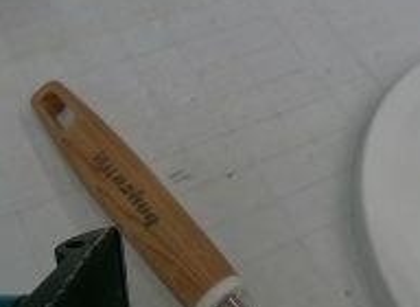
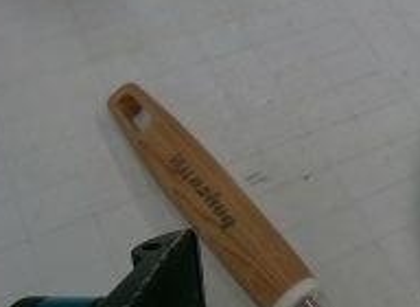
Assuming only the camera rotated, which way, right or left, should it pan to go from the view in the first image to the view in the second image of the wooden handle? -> left
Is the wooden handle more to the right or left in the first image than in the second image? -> left
